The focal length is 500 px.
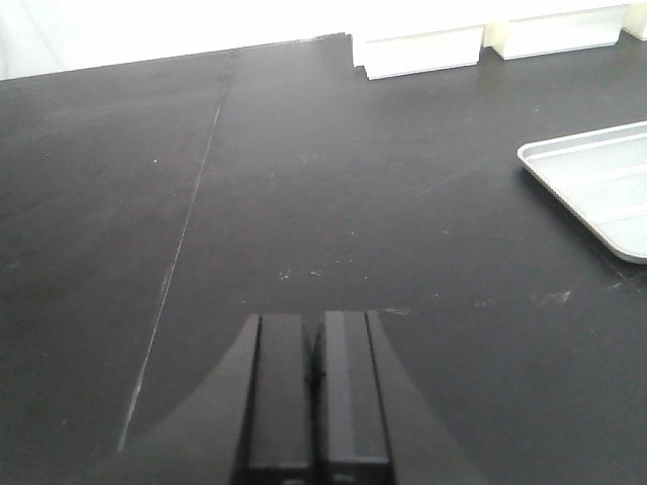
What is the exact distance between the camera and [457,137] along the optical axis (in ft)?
1.457

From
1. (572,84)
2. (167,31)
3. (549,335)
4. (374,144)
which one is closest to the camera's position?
(549,335)

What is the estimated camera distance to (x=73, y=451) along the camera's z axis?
0.800 feet

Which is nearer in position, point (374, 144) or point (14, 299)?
point (14, 299)

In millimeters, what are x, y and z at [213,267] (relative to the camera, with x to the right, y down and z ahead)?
(-68, 32, 344)

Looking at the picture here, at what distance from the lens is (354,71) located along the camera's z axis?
0.617 meters

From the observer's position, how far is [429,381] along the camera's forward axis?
0.817ft

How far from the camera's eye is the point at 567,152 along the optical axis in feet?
1.302

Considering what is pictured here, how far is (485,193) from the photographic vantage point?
37.0cm

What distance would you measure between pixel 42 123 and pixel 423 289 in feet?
1.733

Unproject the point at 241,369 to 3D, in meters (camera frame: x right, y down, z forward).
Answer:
(-0.013, 0.027, 0.089)

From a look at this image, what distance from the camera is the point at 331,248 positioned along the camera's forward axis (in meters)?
0.343

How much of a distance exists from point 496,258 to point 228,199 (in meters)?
0.214

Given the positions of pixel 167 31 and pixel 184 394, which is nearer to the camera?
pixel 184 394

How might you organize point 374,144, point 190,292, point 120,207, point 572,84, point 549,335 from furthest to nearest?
point 572,84 → point 374,144 → point 120,207 → point 190,292 → point 549,335

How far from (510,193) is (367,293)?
0.143 meters

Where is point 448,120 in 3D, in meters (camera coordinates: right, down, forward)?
(0.130, -0.096, 0.474)

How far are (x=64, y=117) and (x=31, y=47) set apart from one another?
218 millimetres

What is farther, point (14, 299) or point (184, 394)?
point (14, 299)

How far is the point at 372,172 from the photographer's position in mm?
416

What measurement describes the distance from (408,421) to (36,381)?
27.3cm

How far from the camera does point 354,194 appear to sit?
0.393 metres

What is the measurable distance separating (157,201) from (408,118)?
0.824 feet
